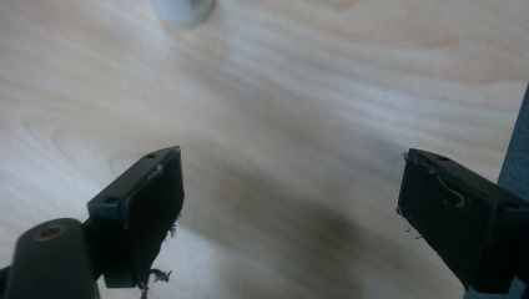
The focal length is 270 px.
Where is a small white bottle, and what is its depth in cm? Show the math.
Pixel: (182, 15)
Edges: (159, 12), (207, 12)
Size in the image = 207 - 159 = 48 px
Actual size ~ 2.3 cm
Distance = focal length * actual size / size in the image = 270 * 2.3 / 48 = 12.9 cm
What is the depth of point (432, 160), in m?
0.083
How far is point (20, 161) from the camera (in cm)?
12.3
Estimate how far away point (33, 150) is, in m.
0.123
